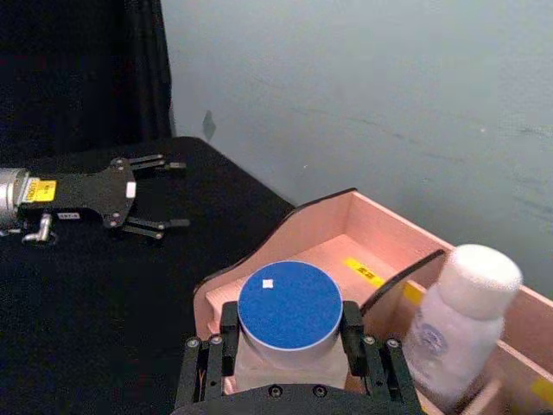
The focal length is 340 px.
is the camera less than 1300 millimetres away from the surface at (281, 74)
yes
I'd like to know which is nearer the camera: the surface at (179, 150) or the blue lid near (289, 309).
the blue lid near (289, 309)
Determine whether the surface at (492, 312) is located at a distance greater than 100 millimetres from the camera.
yes
